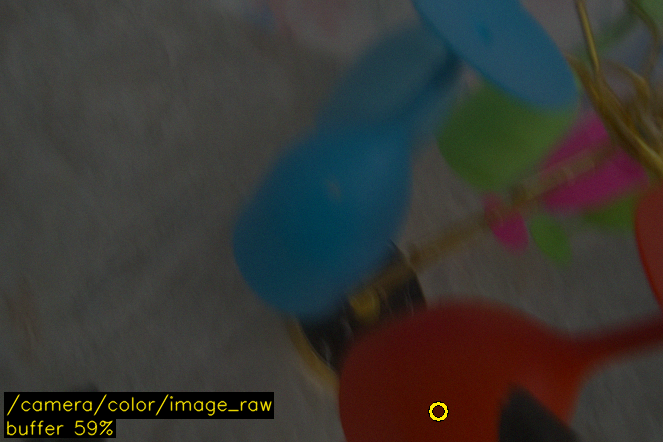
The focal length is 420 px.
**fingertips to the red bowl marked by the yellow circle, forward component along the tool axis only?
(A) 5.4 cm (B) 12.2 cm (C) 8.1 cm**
A

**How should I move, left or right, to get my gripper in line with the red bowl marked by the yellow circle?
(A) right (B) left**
A

